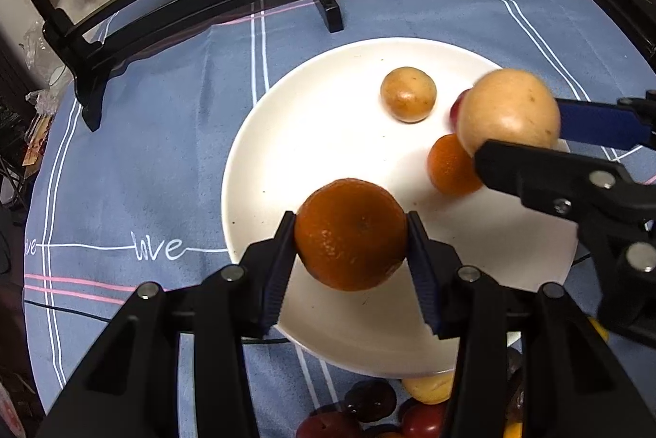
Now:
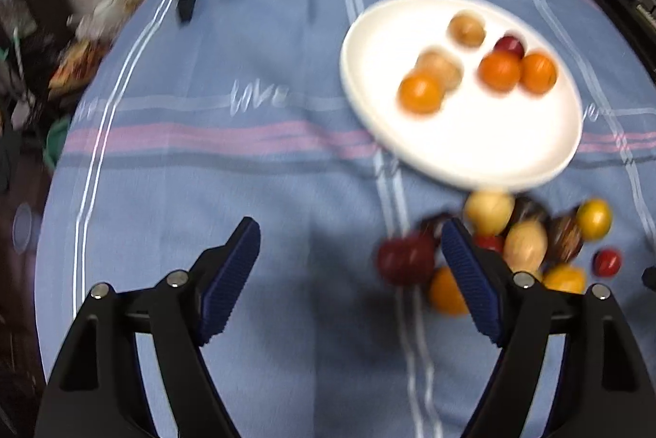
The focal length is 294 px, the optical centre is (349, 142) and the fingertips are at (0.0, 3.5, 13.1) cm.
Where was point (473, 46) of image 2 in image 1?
[418, 116]
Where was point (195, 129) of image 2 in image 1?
[112, 283]
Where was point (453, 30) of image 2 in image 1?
[385, 103]
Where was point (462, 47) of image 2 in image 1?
[403, 120]
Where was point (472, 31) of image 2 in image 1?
[414, 98]
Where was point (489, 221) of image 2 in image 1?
[429, 395]
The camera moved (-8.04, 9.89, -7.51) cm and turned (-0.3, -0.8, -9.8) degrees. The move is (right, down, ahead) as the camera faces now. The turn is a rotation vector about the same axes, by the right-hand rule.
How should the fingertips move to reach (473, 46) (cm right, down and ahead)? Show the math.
In image 1: (418, 116)
Lens distortion: too large to triangulate
Depth by eye: about 29.8 cm
Right of the camera: about 14.0 cm
Down from the camera: about -10.8 cm
Offset = (right, down, depth) - fingertips = (14.0, -10.8, 29.8) - (0.0, 3.5, 13.1) = (14.0, -14.3, 16.7) cm
Between the fingers? no
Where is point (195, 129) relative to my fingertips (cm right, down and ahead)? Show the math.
In image 1: (112, 283)
Lens distortion: too large to triangulate
Depth by eye: about 25.4 cm
Right of the camera: about -14.7 cm
Down from the camera: about -1.3 cm
Offset = (right, down, depth) - fingertips = (-14.7, -1.3, 25.4) - (0.0, 3.5, 13.1) = (-14.7, -4.8, 12.3) cm
Between the fingers? no
